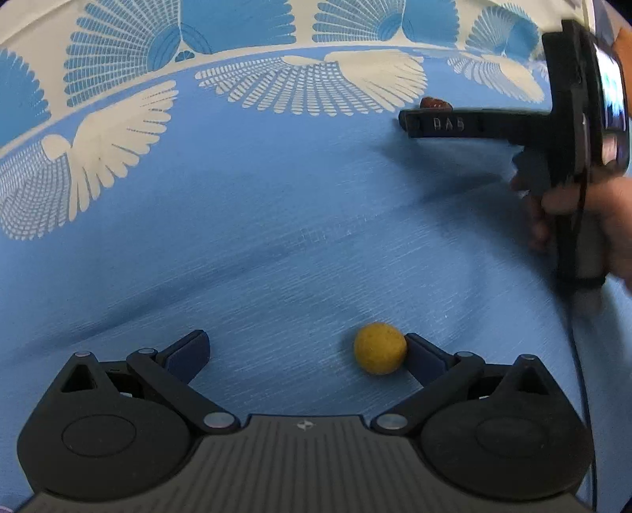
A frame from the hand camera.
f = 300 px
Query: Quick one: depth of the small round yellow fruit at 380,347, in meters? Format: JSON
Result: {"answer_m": 0.129}
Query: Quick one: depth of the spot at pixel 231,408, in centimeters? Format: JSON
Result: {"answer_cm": 12.8}
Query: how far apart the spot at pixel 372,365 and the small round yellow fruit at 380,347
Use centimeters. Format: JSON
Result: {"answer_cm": 1.0}
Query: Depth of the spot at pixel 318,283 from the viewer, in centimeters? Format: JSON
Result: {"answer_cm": 16.0}
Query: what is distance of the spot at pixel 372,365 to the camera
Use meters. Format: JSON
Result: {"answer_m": 0.130}
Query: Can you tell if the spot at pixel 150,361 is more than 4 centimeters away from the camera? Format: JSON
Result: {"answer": true}
